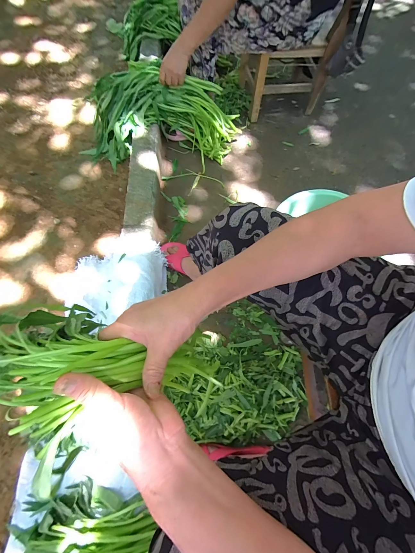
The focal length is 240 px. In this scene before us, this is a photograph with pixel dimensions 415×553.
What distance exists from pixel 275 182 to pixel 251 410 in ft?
2.773

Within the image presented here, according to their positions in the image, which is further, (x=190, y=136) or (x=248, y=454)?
(x=190, y=136)

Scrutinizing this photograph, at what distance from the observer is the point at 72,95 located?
1.164m

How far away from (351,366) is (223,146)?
0.996 meters

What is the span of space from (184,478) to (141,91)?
1.095m

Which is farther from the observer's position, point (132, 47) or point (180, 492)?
point (132, 47)

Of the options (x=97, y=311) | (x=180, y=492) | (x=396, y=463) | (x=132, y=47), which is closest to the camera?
(x=180, y=492)

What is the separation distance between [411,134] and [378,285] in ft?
4.085

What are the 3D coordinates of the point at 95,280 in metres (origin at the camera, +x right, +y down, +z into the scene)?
(-0.350, 0.011, 0.741)

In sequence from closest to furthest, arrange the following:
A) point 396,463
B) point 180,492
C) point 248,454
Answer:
point 180,492 < point 396,463 < point 248,454

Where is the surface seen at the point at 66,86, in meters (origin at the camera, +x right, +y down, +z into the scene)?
(-0.691, -0.935, 1.171)

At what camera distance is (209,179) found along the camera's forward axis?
3.223ft

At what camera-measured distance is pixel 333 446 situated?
321mm

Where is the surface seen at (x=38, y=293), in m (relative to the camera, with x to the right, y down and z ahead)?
(-0.526, 0.054, 0.740)

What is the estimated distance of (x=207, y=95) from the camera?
912 mm

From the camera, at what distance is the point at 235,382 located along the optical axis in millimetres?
639

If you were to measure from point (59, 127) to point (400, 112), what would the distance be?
1.614 metres

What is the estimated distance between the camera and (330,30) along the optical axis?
856mm

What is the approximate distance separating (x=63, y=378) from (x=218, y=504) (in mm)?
163

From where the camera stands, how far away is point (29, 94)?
1.137m

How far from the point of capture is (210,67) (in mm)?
912

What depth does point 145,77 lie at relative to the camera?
844 millimetres

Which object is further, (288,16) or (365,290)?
(288,16)
